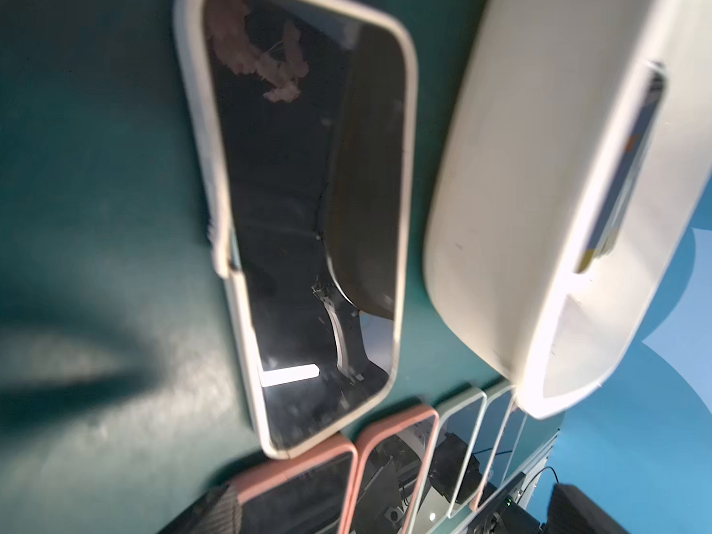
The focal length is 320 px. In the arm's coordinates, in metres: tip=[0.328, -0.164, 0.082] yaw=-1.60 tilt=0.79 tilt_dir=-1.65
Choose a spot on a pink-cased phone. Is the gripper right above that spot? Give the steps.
Pink-cased phone: at (262, 479)
Where the gripper would land: (292, 386)
Gap right in the picture ≈ -0.020 m
Gap up in the picture ≈ -0.039 m
Picture right, in the arm's axes = (cos(yaw), sin(yaw)) = (cos(-1.60), sin(-1.60)) = (-0.029, -1.000)
Picture up, in the arm's axes = (-sin(yaw), cos(yaw)) = (1.000, -0.029)
Move = gap right × picture right + gap up × picture up = -0.020 × (-0.029, -1.000) + (-0.039) × (1.000, -0.029) = (-0.038, 0.021) m
Goal = tip + move = (0.328, -0.164) + (-0.038, 0.021) = (0.290, -0.143) m
Distance to move = √((-0.038)² + 0.021²) = 0.043 m
Lined up (within 0.02 m)? 0.043 ≥ 0.02, so no
